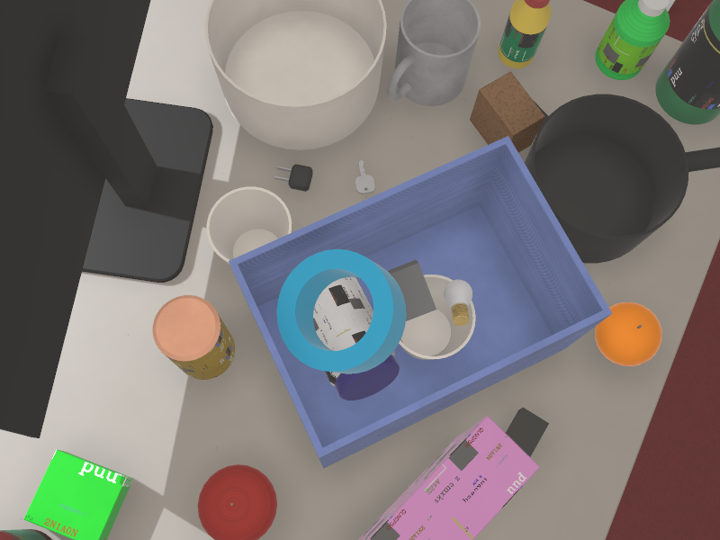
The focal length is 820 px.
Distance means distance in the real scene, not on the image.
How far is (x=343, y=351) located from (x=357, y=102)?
0.322 meters

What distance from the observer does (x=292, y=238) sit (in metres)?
0.775

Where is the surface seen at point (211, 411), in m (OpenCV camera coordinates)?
(-0.162, 0.155, 0.896)

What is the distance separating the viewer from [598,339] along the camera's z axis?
890mm

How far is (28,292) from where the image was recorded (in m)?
0.723

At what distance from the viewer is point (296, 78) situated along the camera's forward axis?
1.010 metres

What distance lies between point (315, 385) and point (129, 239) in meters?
0.272

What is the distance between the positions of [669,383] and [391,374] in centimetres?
123.0

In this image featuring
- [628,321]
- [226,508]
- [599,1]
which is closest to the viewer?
[226,508]

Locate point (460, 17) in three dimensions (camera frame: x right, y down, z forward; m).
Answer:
(0.117, -0.295, 0.958)

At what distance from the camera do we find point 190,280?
36.93 inches

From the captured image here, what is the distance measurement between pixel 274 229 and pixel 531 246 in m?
0.290

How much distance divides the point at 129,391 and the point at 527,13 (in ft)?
2.009

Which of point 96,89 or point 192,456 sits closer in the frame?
point 96,89

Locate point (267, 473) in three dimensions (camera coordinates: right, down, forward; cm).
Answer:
(-9.9, 21.8, 87.8)

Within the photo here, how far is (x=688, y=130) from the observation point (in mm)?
1004

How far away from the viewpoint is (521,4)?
92.8 centimetres

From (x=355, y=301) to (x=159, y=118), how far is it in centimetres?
34.4

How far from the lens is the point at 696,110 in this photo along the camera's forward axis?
0.975 metres

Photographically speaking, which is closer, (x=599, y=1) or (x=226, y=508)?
(x=226, y=508)

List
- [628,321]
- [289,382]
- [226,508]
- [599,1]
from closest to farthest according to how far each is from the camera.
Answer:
[289,382]
[226,508]
[628,321]
[599,1]

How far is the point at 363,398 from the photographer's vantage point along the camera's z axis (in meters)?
0.864
